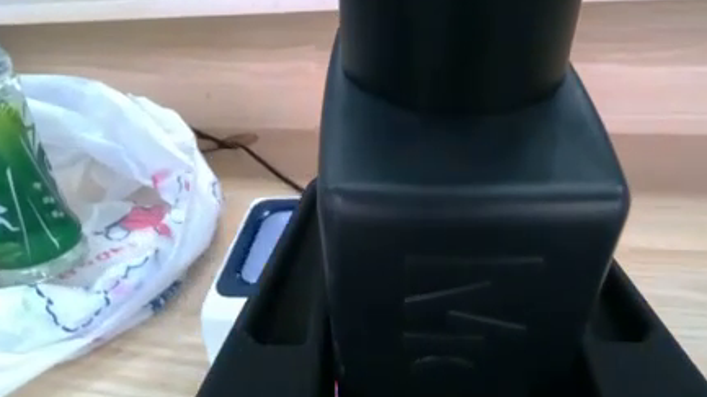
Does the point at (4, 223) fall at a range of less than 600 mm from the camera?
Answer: Yes
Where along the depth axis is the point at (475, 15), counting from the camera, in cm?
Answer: 6.0 cm
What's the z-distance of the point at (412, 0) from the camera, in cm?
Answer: 6.1 cm
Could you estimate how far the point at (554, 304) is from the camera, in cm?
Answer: 6.7 cm
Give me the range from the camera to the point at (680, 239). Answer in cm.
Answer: 39.8 cm
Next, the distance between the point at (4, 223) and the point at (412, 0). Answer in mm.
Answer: 444 mm
